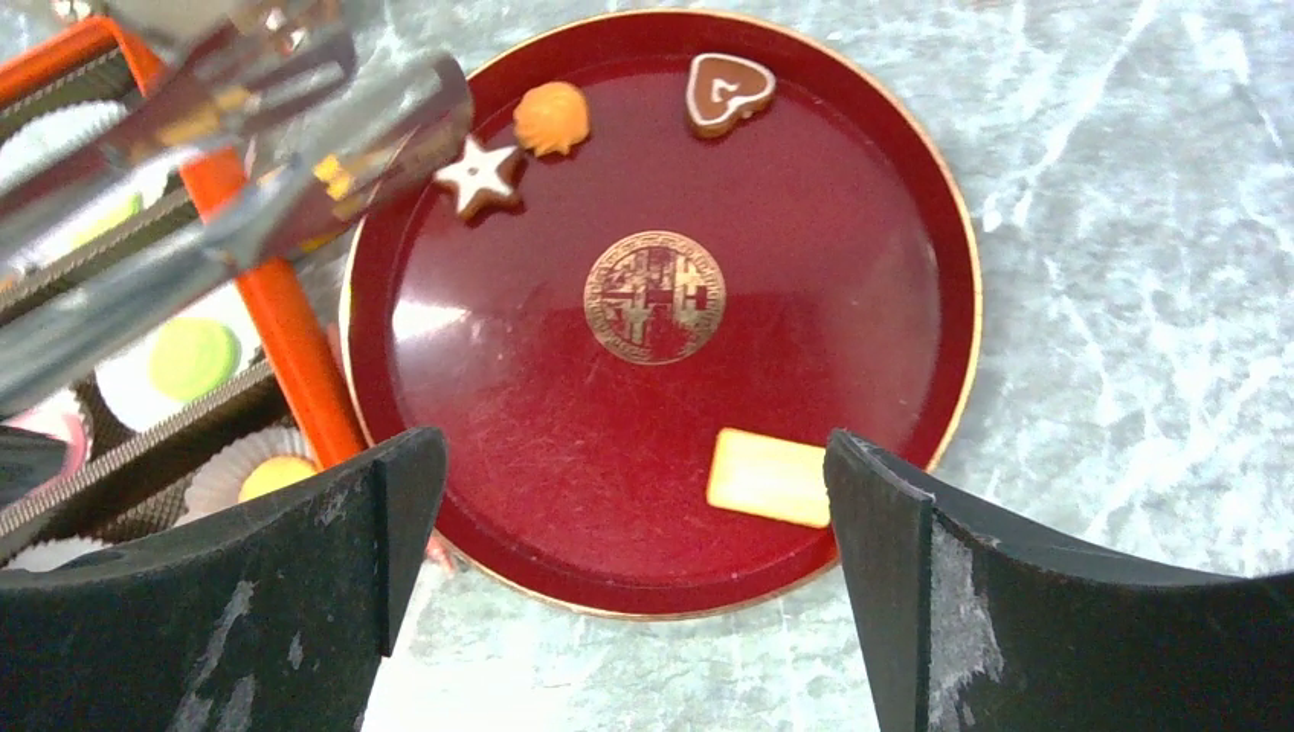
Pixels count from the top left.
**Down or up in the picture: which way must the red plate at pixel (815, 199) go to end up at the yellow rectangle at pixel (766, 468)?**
down

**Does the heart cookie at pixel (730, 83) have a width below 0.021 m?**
nope

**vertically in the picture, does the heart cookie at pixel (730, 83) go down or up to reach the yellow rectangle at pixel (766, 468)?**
down

